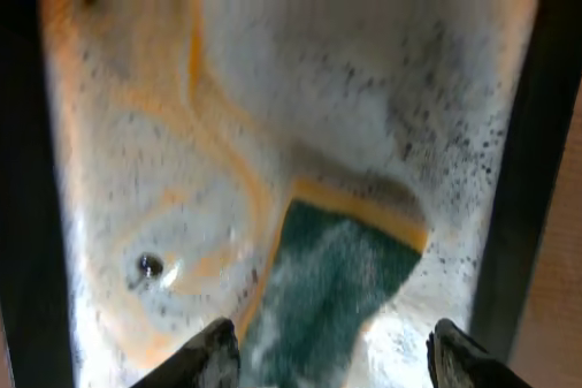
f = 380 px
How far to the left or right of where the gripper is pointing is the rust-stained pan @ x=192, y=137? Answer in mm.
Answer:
I'd say 53mm to the left.
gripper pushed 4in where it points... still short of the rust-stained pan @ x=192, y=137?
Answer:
No
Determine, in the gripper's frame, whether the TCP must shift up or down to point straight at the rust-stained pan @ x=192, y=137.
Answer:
You'd move up.
